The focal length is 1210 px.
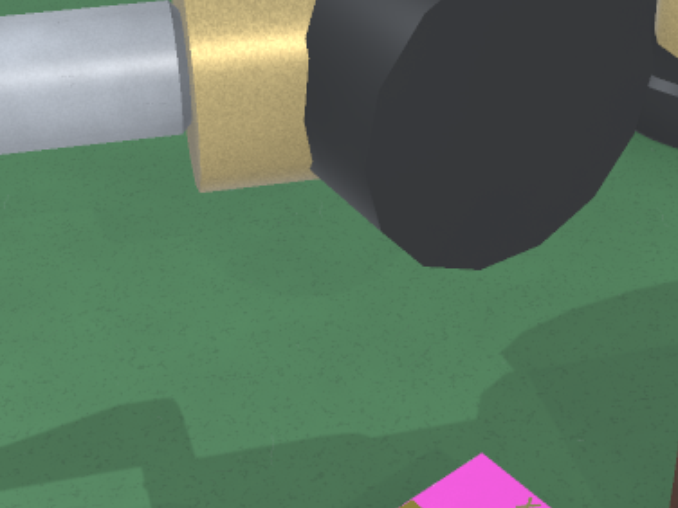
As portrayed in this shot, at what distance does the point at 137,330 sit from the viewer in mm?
510

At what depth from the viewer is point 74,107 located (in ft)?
1.13

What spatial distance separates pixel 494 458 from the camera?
446 mm

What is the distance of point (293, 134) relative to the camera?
345 millimetres

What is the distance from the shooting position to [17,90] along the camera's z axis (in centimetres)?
34.0
